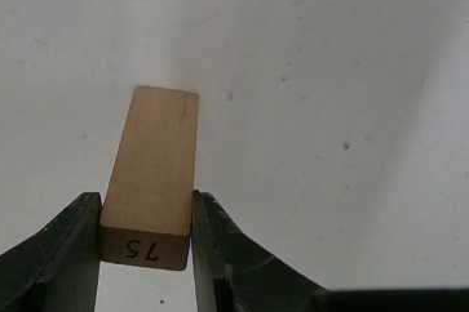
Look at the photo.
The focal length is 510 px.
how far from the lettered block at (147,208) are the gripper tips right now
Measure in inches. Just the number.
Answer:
0.3
